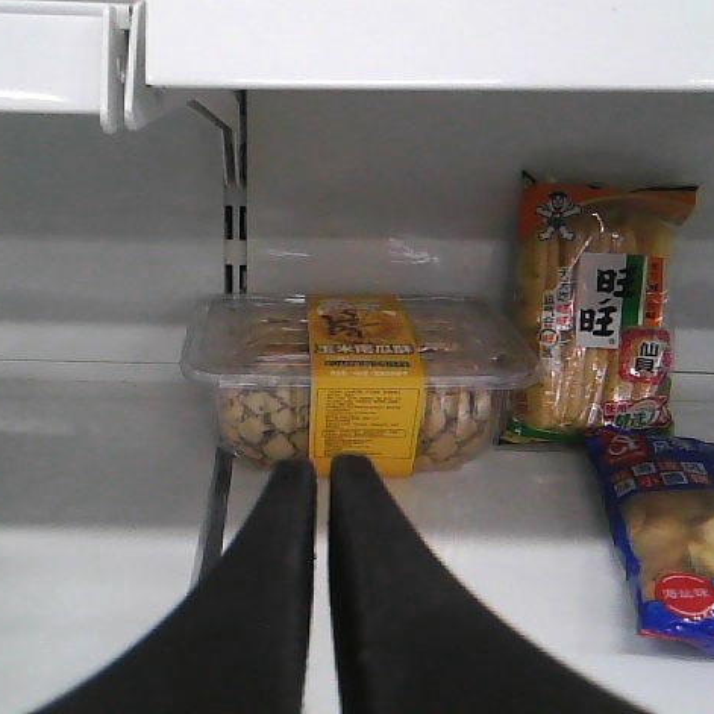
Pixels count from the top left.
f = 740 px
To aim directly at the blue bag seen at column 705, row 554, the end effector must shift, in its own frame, down.
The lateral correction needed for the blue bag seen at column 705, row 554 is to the right.
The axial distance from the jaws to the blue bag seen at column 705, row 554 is 227 millimeters.
